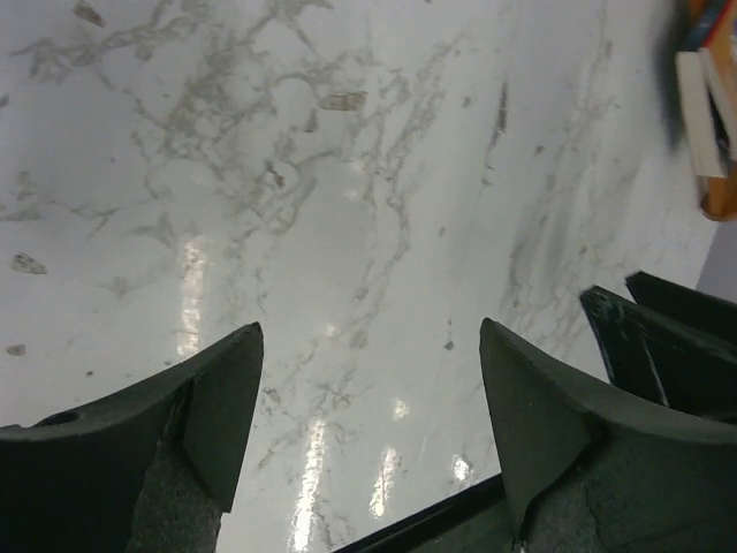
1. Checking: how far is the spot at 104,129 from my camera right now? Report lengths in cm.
About 16.4 centimetres
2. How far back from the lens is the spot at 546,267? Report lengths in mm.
About 377 millimetres
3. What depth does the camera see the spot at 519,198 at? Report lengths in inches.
About 12.9 inches
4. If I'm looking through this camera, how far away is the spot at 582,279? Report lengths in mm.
About 422 millimetres
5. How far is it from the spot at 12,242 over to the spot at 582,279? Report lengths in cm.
About 41.7 centimetres
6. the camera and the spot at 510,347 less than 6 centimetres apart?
No
